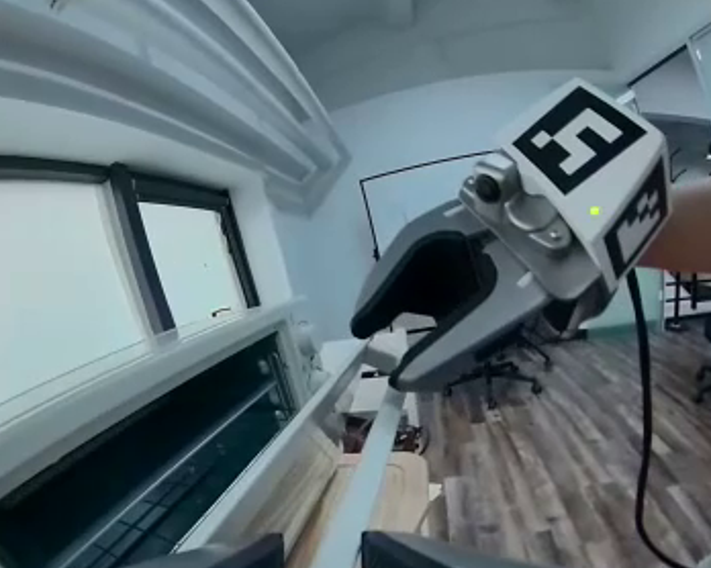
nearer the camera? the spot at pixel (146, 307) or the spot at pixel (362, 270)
Comparing how far the spot at pixel (146, 307) and the spot at pixel (362, 270) are from the camera, the nearer is the spot at pixel (146, 307).
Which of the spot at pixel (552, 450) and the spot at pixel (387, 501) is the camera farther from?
Between the spot at pixel (552, 450) and the spot at pixel (387, 501), the more distant from the lens is the spot at pixel (552, 450).
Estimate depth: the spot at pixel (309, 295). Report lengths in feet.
From the viewpoint of this photo, the spot at pixel (309, 295) is 7.9 ft away.
